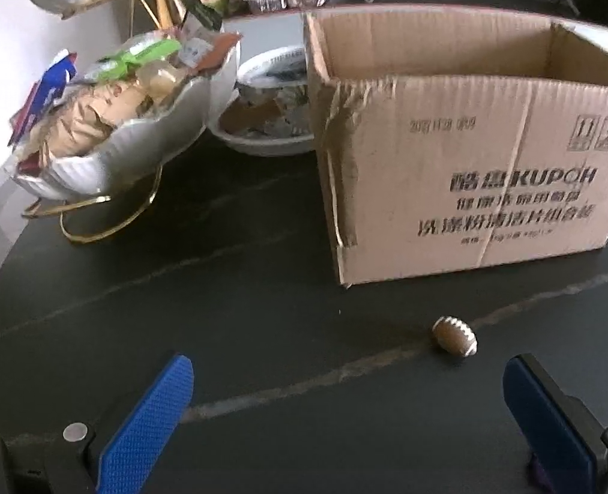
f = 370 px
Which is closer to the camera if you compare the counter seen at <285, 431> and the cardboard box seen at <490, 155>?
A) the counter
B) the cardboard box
B)
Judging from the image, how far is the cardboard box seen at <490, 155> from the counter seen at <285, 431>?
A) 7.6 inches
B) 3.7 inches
A)
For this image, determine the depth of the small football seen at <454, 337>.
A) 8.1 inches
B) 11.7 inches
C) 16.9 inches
A)
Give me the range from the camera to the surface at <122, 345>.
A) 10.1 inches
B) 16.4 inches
A)
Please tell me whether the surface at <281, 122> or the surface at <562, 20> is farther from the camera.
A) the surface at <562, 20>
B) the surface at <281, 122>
A)
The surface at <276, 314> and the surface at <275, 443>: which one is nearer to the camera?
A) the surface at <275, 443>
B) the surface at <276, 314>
A)
